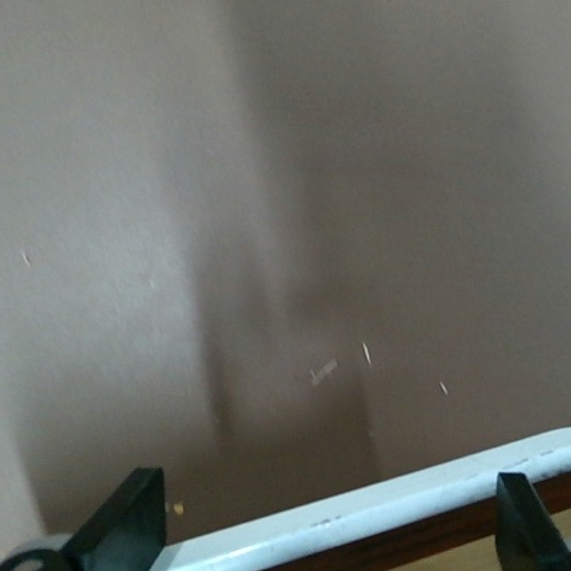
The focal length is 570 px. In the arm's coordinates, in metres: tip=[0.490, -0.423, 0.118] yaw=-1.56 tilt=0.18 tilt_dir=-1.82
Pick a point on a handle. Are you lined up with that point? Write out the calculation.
Handle: pixel (422, 500)
Spot straight below the gripper: (332, 486)
Gap right in the picture: about 0.024 m
Gap up in the picture: about -0.001 m
Picture right, in the arm's axes = (cos(yaw), sin(yaw)) = (cos(-1.56), sin(-1.56)) = (0.011, -1.000)
Picture up, in the arm's axes = (-sin(yaw), cos(yaw)) = (1.000, 0.011)
Move = gap right * picture right + gap up * picture up = 0.024 * (0.011, -1.000) + (-0.001) * (1.000, 0.011) = (-0.001, -0.024) m
Target = tip + move = (0.490, -0.423) + (-0.001, -0.024) = (0.489, -0.447) m
Length of the move = sqrt((-0.001)^2 + (-0.024)^2) = 0.024 m
Lined up (within 0.02 m)? 0.024 >= 0.02, so no
